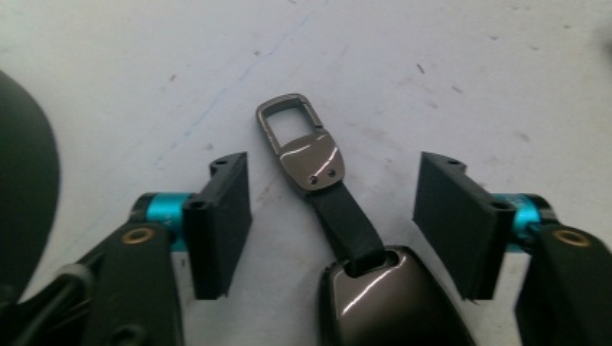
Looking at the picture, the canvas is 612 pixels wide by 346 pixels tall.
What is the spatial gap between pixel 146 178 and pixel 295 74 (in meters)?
0.07

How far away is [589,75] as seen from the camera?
143 millimetres

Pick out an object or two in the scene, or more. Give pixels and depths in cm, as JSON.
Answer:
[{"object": "metal clip", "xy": [300, 144], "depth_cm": 10.9}, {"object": "dark key fob", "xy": [390, 296], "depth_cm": 7.4}]

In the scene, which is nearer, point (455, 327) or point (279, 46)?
point (455, 327)

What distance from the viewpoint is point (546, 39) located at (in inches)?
5.98

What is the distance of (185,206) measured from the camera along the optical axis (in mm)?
69

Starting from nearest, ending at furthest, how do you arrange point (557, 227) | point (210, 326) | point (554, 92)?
point (557, 227)
point (210, 326)
point (554, 92)

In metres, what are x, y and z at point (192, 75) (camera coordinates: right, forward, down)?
(-0.047, 0.130, -0.041)

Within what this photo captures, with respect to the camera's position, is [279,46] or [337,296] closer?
[337,296]

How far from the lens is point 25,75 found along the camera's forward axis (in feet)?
0.41

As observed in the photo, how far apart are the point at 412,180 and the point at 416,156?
11mm

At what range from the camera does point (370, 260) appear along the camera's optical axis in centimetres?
8.0

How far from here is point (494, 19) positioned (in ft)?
0.51

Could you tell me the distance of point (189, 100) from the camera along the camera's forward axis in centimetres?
12.5

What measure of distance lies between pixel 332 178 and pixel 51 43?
0.13m

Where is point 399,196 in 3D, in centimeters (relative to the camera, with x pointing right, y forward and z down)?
(3.3, 11.2, 0.8)

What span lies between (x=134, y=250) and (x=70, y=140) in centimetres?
8.1

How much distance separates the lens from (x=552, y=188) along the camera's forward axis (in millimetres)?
118
